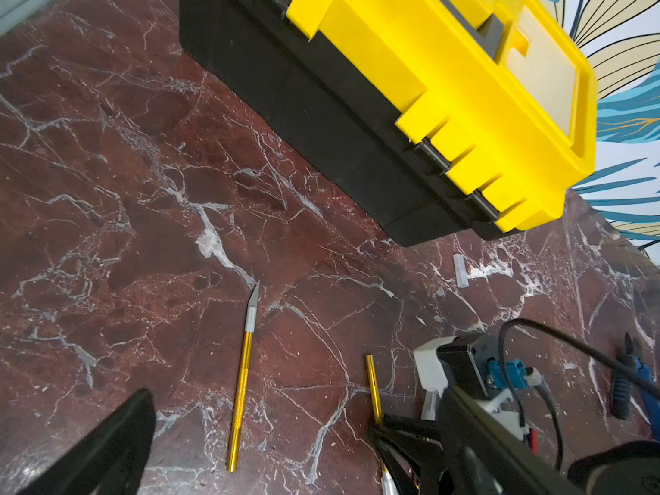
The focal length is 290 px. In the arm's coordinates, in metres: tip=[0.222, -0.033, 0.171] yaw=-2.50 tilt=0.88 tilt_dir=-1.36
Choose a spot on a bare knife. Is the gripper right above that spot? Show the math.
Bare knife: at (243, 381)
Spot straight below the gripper: (207, 361)
Offset right in the picture ≈ 0.029 m
Offset up in the picture ≈ -0.016 m
Picture right, in the arm's axes = (cos(yaw), sin(yaw)) = (cos(-2.50), sin(-2.50)) = (-0.801, -0.598)
Picture up, in the arm's axes = (-sin(yaw), cos(yaw)) = (0.598, -0.801)
Move = offset right · picture right + offset up · picture up = 0.029 · (-0.801, -0.598) + (-0.016) · (0.598, -0.801) = (-0.033, -0.005) m
Target = tip + move = (0.222, -0.033) + (-0.033, -0.005) = (0.189, -0.038) m
Distance to move = √((-0.033)² + (-0.005)²) = 0.033 m
Lined up (within 0.02 m)? 0.033 ≥ 0.02, so no
